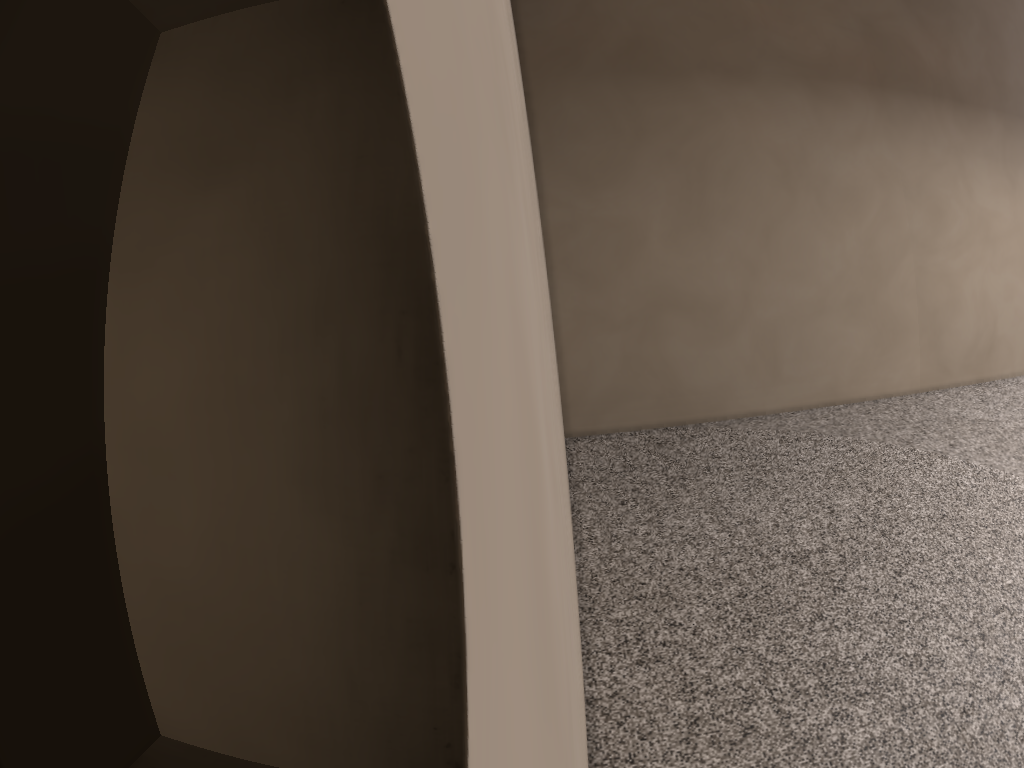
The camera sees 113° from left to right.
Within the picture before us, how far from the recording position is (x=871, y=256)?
6.980 ft

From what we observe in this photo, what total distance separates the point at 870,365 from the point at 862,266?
1.767 ft

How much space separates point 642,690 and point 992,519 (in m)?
1.47

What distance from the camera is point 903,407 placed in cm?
222.4

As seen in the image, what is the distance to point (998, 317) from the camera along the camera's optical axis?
2.15 metres

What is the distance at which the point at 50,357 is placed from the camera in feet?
0.26

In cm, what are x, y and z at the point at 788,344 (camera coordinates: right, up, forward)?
(136.2, 19.5, 230.9)

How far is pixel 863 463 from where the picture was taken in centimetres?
183.9

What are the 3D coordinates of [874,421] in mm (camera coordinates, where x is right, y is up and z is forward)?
(1809, -187, 2153)

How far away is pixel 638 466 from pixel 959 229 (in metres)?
2.27

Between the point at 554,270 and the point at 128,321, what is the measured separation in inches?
87.95

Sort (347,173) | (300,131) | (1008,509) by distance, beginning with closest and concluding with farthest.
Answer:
(300,131), (347,173), (1008,509)

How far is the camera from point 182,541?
0.386 feet

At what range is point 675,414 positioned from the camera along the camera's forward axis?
2.46 meters

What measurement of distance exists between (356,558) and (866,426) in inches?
103.05

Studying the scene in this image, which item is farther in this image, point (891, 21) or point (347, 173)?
point (891, 21)

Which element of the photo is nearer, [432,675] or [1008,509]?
[432,675]

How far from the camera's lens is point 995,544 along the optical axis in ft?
3.82

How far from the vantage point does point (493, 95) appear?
63 millimetres

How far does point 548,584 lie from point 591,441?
2.43 metres

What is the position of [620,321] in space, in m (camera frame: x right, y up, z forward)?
(0.495, 0.285, 2.326)

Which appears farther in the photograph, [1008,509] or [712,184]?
[712,184]

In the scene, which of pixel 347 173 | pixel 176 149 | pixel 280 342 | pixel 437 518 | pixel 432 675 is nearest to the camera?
pixel 176 149
